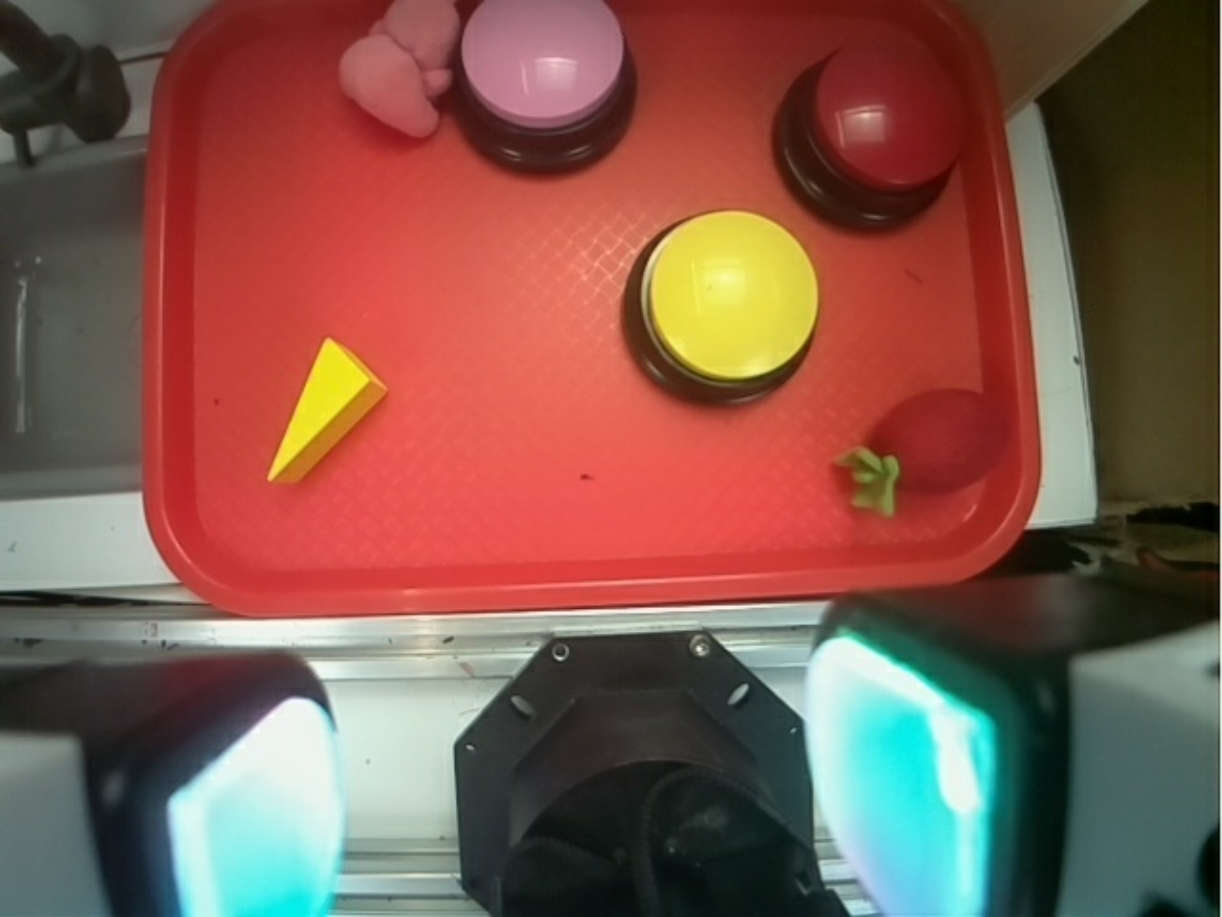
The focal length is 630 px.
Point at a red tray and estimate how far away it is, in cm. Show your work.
Pixel: (499, 553)
Edge pixels: (146, 308), (1026, 308)
Size in the image = 1026 - 146 = 880 px
Real size: about 41.1 cm
Distance from the camera = focal length * real size / size in the image = 630 * 41.1 / 880 = 29.4 cm
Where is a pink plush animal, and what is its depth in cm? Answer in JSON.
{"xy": [401, 71], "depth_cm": 27.6}
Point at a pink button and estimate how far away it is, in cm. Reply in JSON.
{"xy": [548, 71], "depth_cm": 27.4}
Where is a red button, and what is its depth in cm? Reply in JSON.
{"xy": [886, 119], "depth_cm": 26.9}
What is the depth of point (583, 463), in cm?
29.3
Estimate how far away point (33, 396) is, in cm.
29.2
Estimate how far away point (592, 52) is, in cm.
27.5
